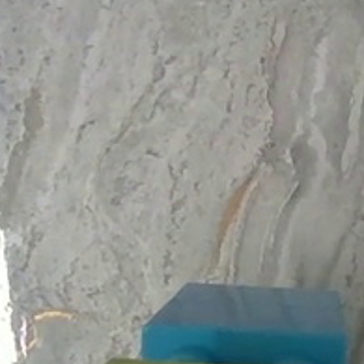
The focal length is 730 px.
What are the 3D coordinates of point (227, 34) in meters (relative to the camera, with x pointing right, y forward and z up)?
(0.011, 0.184, 0.036)

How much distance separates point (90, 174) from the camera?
19.1 cm

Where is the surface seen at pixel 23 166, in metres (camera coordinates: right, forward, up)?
(-0.040, 0.194, 0.003)

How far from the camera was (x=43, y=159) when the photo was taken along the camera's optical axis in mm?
193

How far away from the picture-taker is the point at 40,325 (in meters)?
0.195

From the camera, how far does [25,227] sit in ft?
0.639

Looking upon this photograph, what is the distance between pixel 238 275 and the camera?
18.6 centimetres

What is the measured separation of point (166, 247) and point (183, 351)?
0.081 m

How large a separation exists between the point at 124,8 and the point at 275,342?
0.363ft

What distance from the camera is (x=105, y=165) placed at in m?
0.191

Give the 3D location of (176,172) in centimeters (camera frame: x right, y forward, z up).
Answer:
(-0.1, 18.8, 0.2)

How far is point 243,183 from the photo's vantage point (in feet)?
0.606

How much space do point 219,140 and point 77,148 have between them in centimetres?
3.6

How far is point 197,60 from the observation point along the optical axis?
186 millimetres

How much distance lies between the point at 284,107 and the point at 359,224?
35 millimetres

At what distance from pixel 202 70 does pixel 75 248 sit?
0.056m

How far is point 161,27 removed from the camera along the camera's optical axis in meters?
0.187

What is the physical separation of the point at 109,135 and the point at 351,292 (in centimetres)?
7.3
